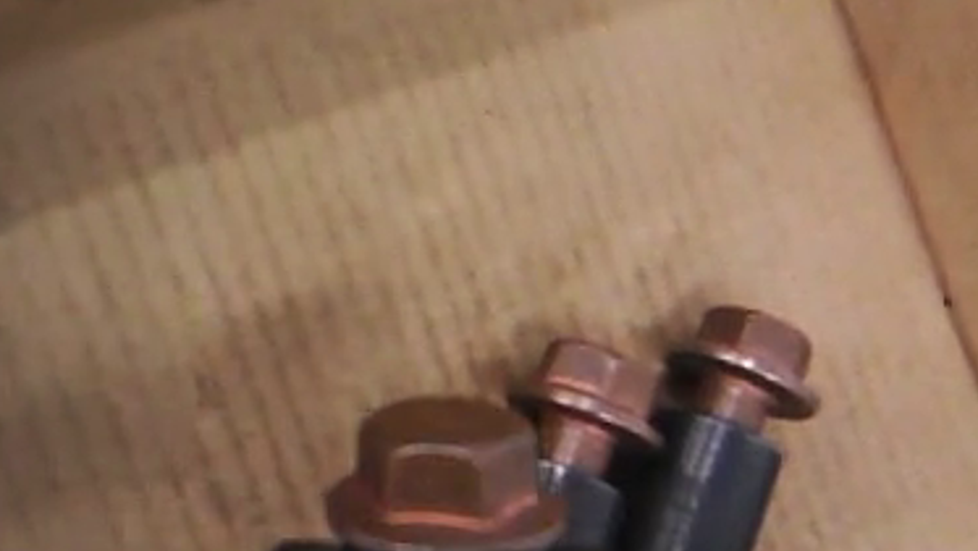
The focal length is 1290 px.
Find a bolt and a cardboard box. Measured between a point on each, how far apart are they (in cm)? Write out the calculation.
Bolt: at (745, 360), depth ≈ 16.1 cm
Cardboard box: at (153, 145), depth ≈ 15.4 cm
Offset across the image ≈ 7.7 cm
Depth offset = 16.1 - 15.4 = 0.7 cm
Distance = √(offset across the image² + depth offset²) = √(7.7² + 0.7²) = 7.7 cm
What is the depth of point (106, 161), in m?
0.15
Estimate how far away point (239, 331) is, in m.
0.15
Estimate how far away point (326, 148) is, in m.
0.16
